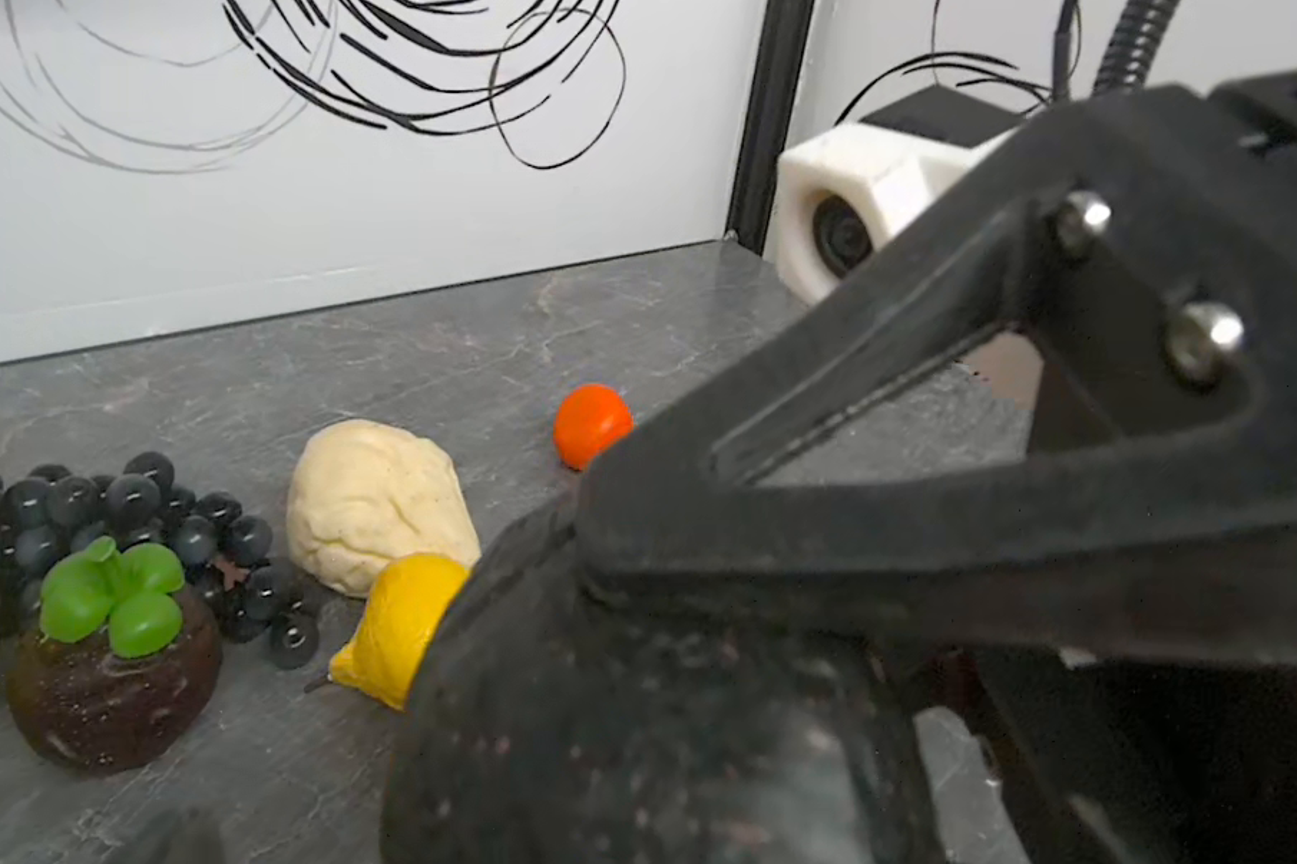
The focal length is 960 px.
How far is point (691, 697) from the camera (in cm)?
8.7
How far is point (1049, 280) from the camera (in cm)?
11.4
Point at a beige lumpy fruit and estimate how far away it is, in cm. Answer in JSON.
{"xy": [376, 507], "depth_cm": 38.3}
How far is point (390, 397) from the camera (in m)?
0.55
